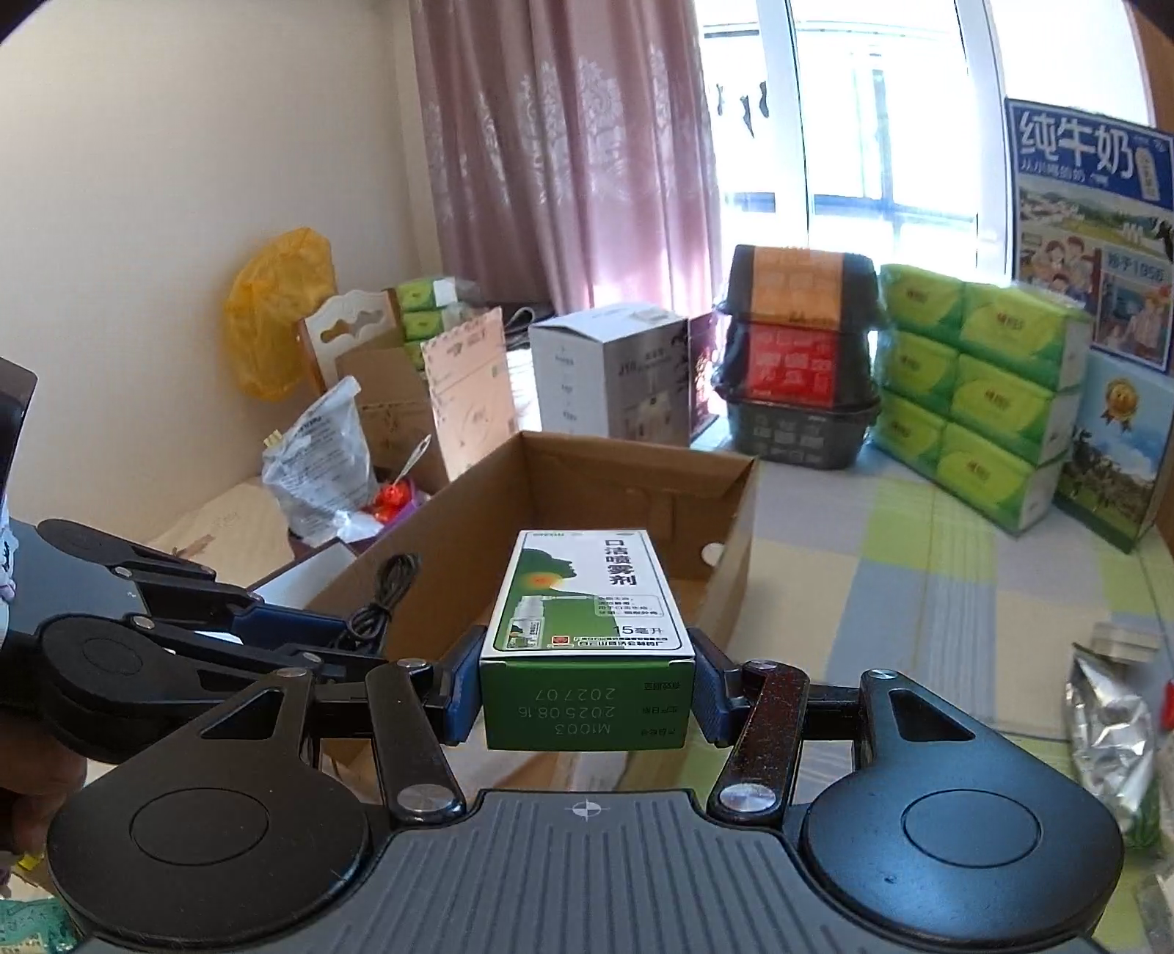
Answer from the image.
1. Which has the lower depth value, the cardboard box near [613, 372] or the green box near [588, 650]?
the green box
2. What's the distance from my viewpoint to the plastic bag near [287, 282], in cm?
123.8 cm
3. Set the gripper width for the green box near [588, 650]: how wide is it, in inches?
1.9 in
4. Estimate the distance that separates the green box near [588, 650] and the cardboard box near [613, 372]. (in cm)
46.1 cm
